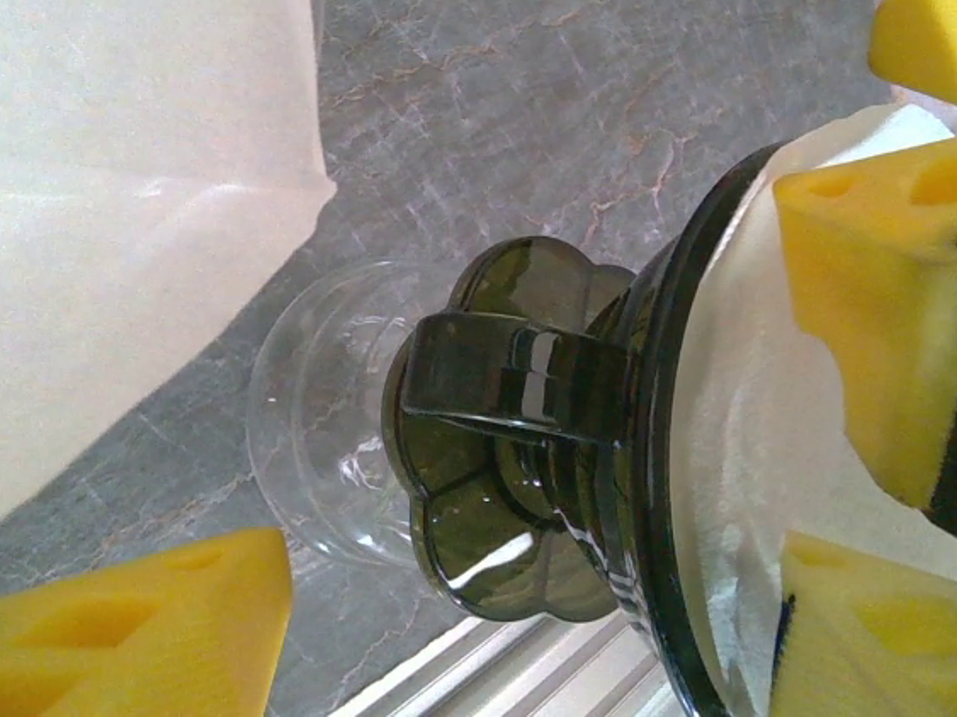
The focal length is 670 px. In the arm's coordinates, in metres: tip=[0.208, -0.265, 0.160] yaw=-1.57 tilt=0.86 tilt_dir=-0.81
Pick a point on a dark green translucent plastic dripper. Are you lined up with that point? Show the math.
Dark green translucent plastic dripper: at (519, 462)
Spot straight below the gripper: (200, 462)
Offset right in the image ~ 0.043 m
Offset up in the image ~ 0.005 m
Image right, in the arm's axes = (cos(yaw), sin(yaw)) = (cos(-1.57), sin(-1.57)) = (0.001, -1.000)
Image up, in the arm's axes = (-sin(yaw), cos(yaw)) = (1.000, 0.001)
Move = offset right * image right + offset up * image up = 0.043 * (0.001, -1.000) + 0.005 * (1.000, 0.001) = (0.005, -0.043) m
Goal = tip + move = (0.208, -0.265) + (0.005, -0.043) = (0.213, -0.308) m
Distance to move = sqrt(0.005**2 + (-0.043)**2) = 0.043 m
Lined up (within 0.02 m)? 0.043 >= 0.02, so no
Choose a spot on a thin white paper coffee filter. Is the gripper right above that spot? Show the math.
Thin white paper coffee filter: at (753, 413)
Spot straight below the gripper: (200, 462)
Offset right in the image ~ 0.019 m
Offset up in the image ~ 0.020 m
Image right, in the arm's axes = (cos(yaw), sin(yaw)) = (cos(-1.57), sin(-1.57)) = (0.001, -1.000)
Image up, in the arm's axes = (-sin(yaw), cos(yaw)) = (1.000, 0.001)
Move = offset right * image right + offset up * image up = 0.019 * (0.001, -1.000) + 0.020 * (1.000, 0.001) = (0.020, -0.019) m
Goal = tip + move = (0.208, -0.265) + (0.020, -0.019) = (0.228, -0.284) m
Distance to move = sqrt(0.020**2 + (-0.019)**2) = 0.028 m
Lined up (within 0.02 m)? 0.028 >= 0.02, so no
